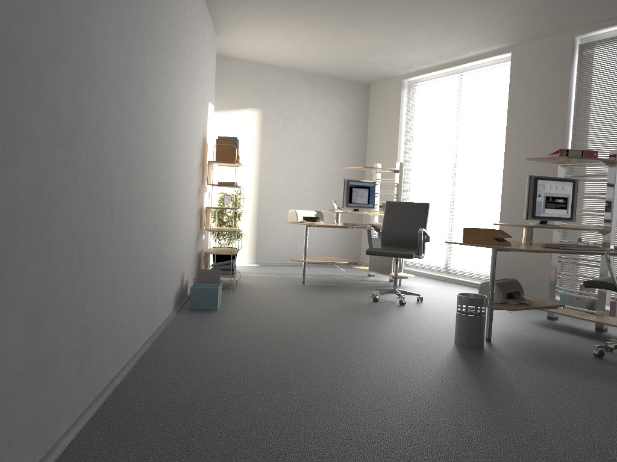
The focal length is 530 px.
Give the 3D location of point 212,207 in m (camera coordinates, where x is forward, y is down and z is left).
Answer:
(5.78, -0.26, 1.04)

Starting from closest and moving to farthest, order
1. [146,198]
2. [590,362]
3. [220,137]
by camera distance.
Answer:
[146,198], [590,362], [220,137]

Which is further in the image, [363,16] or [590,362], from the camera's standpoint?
[363,16]

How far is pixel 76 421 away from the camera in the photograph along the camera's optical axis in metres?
2.22

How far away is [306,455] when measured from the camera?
2.08 m

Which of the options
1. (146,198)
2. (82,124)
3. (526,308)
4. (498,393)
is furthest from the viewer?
(526,308)

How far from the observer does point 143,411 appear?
7.96ft

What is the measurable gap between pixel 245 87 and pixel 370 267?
3175 mm

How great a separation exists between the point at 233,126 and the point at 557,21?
14.1ft

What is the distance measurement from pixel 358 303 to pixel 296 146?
3596 millimetres

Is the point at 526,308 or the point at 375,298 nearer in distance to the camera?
the point at 526,308

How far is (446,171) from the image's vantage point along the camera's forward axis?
25.0 feet

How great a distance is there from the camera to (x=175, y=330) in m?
3.91

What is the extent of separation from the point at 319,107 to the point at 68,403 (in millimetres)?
6877

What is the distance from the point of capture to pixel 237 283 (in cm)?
626

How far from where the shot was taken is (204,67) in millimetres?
5646

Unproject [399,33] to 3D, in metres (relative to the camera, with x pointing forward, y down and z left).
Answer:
(6.20, -2.29, -1.06)

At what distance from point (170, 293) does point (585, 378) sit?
3.00 metres

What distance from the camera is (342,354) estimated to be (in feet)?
11.5

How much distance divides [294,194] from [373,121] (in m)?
1.85

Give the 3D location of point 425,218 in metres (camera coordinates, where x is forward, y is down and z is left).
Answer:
(5.71, -0.13, -1.25)

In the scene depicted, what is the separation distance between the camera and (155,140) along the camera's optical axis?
347cm

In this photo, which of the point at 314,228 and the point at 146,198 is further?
the point at 314,228
